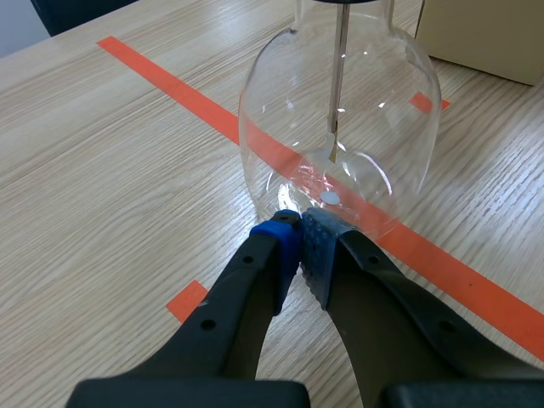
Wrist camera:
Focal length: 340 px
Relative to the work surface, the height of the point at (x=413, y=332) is 0.086 metres.
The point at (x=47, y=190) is 0.000 metres above the work surface.
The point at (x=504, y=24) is 0.036 metres above the work surface.
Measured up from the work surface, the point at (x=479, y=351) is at 0.091 metres.
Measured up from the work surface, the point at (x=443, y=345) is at 0.091 metres.
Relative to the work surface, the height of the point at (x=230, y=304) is 0.089 metres.
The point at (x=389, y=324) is 0.079 metres above the work surface.
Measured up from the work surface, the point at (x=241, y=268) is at 0.080 metres.
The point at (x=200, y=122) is 0.000 metres above the work surface.
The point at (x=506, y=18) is 0.040 metres above the work surface.
